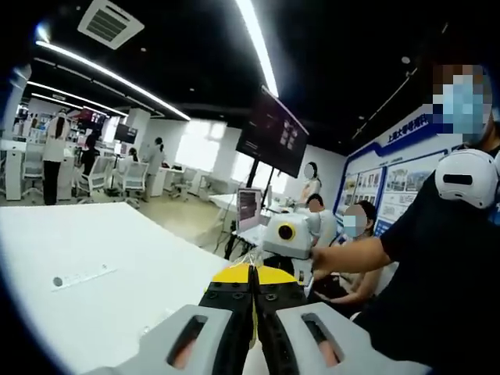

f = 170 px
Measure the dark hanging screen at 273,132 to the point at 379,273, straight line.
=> distance from the dark hanging screen at 273,132 to the point at 379,273 is roughly 1.00 meters
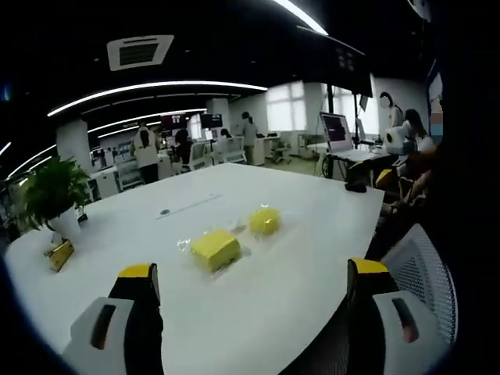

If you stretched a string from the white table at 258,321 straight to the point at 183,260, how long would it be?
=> As the crow flies, the white table at 258,321 to the point at 183,260 is 0.22 meters.
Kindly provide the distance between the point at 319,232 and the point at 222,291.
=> The segment joining the point at 319,232 and the point at 222,291 has a length of 0.27 meters.
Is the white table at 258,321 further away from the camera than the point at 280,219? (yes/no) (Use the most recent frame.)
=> No.
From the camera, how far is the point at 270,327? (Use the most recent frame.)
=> The range from the camera to the point at 270,327 is 0.17 meters.
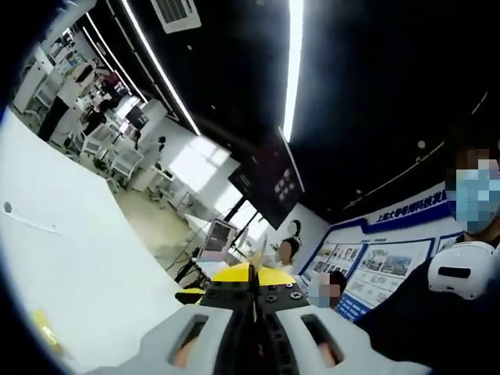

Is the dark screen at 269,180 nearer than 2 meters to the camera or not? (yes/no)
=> Yes.
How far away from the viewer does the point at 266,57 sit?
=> Along the camera's viewing axis, the point at 266,57 is 1.79 meters out.
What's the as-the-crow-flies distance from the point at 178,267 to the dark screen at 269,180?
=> The distance of the point at 178,267 from the dark screen at 269,180 is about 2.15 meters.
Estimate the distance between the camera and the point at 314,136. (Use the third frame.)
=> The depth of the point at 314,136 is 2.47 meters.
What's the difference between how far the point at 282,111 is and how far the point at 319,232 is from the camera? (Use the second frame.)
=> Along the optical axis, the point at 282,111 is offset behind the point at 319,232 by 4.80 meters.
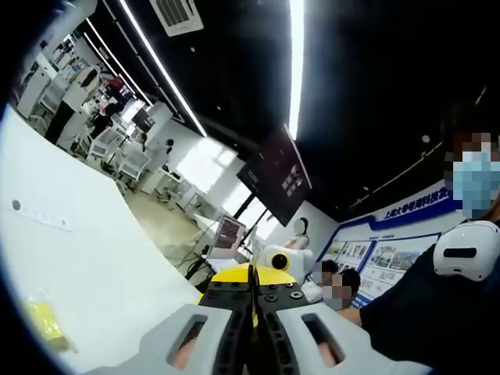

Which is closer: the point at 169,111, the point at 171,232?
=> Of the point at 169,111 and the point at 171,232, the camera is closer to the point at 171,232.
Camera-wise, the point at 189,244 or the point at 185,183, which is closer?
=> Between the point at 189,244 and the point at 185,183, the one more in the foreground is the point at 189,244.
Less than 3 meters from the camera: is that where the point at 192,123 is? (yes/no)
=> No.
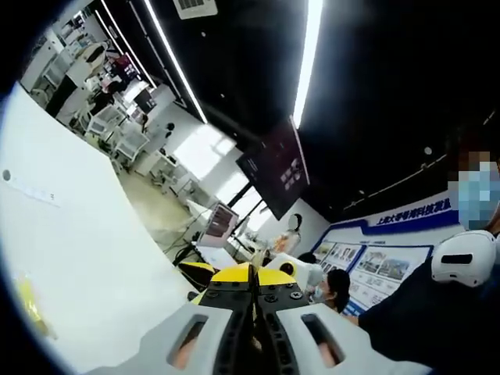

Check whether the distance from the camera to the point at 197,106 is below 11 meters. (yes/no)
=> Yes.
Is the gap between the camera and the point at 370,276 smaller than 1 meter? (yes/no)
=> No.
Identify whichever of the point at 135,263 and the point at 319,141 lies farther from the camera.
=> As for the point at 135,263 and the point at 319,141, the farther away is the point at 319,141.
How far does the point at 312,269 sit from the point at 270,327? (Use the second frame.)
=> The distance separating the point at 270,327 and the point at 312,269 is roughly 0.14 meters.
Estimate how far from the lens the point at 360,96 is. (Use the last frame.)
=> The distance from the camera to the point at 360,96 is 1.44 meters.
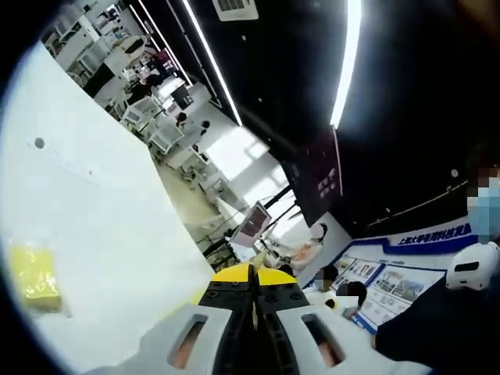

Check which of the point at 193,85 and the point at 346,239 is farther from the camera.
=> Between the point at 193,85 and the point at 346,239, the greater distance from the camera belongs to the point at 193,85.
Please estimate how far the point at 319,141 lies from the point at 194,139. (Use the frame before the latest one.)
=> The point at 319,141 and the point at 194,139 are 4.22 meters apart.
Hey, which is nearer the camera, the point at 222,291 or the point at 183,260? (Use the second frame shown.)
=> Between the point at 222,291 and the point at 183,260, the one closer to the camera is the point at 222,291.
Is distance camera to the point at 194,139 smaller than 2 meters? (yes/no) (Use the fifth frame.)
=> No.
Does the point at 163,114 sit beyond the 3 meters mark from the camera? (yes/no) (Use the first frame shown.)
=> Yes.
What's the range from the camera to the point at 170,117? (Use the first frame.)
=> The photo places the point at 170,117 at a depth of 5.36 meters.
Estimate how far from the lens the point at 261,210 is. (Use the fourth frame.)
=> The point at 261,210 appears at a camera distance of 4.86 meters.
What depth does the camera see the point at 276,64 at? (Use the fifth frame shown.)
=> From the lens, the point at 276,64 is about 1.97 meters away.
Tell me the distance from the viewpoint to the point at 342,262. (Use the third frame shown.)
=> The camera's distance to the point at 342,262 comes out to 2.30 meters.
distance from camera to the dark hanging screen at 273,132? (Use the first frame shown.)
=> The dark hanging screen at 273,132 appears at a camera distance of 0.82 meters.
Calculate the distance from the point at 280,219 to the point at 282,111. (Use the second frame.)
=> distance from the point at 280,219 to the point at 282,111 is roughly 5.52 meters
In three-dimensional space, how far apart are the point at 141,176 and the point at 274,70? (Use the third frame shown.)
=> Measured point to point, the point at 141,176 and the point at 274,70 are 3.52 meters apart.
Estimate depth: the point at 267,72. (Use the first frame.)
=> The z-distance from the camera to the point at 267,72 is 1.75 meters.
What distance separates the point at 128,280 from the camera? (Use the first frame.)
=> The camera depth at the point at 128,280 is 0.35 meters.
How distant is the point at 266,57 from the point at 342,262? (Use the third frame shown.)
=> Measured point to point, the point at 342,262 and the point at 266,57 are 3.38 meters apart.
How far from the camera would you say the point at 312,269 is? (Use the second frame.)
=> Measured from the camera, the point at 312,269 is 0.28 meters away.
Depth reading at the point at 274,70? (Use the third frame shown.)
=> The depth of the point at 274,70 is 1.94 meters.
